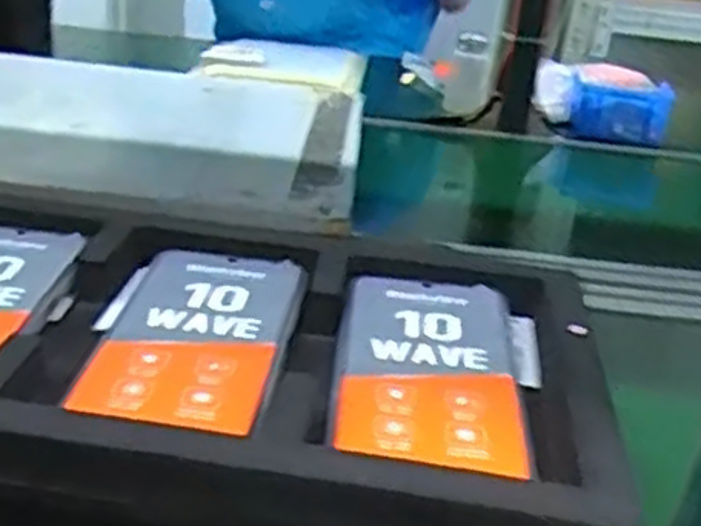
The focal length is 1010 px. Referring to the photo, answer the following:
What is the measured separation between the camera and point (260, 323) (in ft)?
1.55

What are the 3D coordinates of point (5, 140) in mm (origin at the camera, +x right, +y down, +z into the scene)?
(-319, -113, 933)

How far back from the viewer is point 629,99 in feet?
4.26

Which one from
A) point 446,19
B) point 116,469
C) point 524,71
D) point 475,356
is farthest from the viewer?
point 446,19

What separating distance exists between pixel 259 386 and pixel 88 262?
0.432 ft

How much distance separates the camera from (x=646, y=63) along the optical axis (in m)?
2.19

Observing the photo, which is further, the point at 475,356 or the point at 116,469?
the point at 475,356

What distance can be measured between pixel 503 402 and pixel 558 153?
0.93 metres

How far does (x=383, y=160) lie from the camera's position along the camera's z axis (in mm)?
1809

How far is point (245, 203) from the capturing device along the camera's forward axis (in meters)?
0.96

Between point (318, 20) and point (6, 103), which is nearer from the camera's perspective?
point (6, 103)

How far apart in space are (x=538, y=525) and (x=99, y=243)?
0.919 feet

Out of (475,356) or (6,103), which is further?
(6,103)

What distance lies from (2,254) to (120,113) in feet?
2.92

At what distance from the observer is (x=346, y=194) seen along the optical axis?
3.347 ft

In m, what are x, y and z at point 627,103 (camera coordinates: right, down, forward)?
(0.350, -0.201, 1.299)

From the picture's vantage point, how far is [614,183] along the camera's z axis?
53.01 inches

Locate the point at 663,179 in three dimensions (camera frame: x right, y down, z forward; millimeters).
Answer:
(412, -110, 1351)

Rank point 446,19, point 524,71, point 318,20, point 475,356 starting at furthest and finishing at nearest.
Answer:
point 446,19, point 318,20, point 524,71, point 475,356

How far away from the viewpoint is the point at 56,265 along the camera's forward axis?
50.1 centimetres

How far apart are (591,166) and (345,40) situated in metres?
0.52

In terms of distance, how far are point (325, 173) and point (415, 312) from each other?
1.871ft

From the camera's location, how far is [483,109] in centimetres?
130.6
